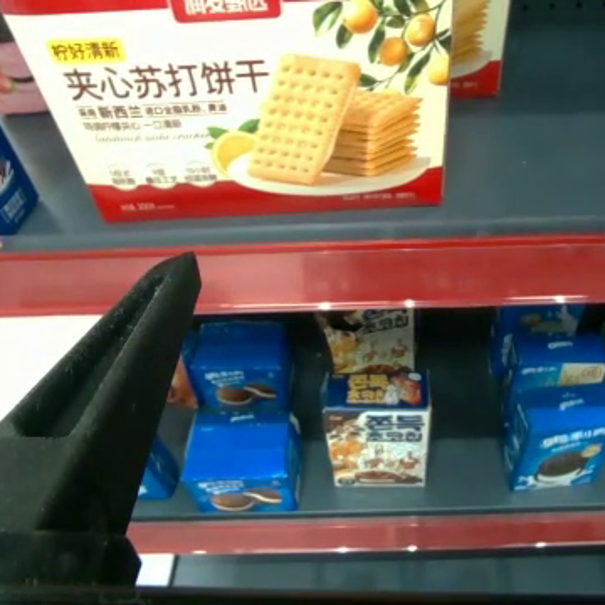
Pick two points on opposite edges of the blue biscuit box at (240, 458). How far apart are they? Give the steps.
True span ~ 11.4 cm
Edges: (240, 414), (240, 511)
Span in pixels = 511 - 414 = 97 px
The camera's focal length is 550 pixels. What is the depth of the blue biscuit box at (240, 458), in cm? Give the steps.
Distance = focal length * true span / span in pixels = 550 * 11.4 / 97 = 64.6 cm
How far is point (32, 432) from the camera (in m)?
0.081
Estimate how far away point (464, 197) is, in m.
0.328
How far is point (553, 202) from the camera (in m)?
0.322
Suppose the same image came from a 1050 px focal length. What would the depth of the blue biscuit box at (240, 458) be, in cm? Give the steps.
Distance = focal length * true span / span in pixels = 1050 * 11.4 / 97 = 123.4 cm
